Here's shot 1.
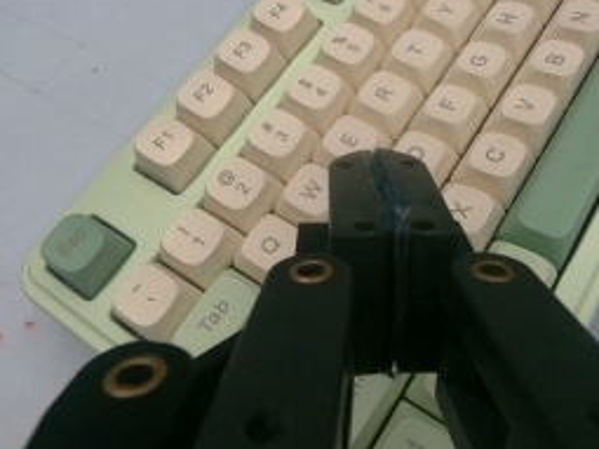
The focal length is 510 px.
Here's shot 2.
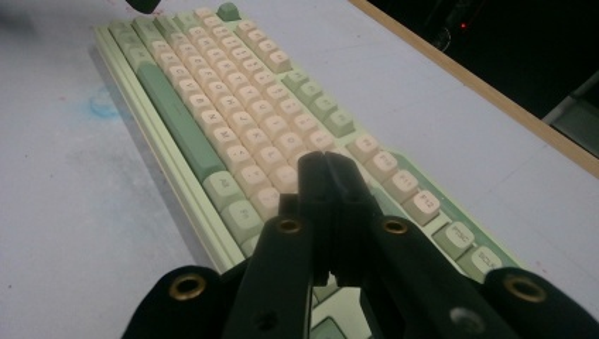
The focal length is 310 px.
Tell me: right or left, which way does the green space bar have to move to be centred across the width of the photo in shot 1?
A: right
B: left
B
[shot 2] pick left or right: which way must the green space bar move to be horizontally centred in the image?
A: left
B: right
B
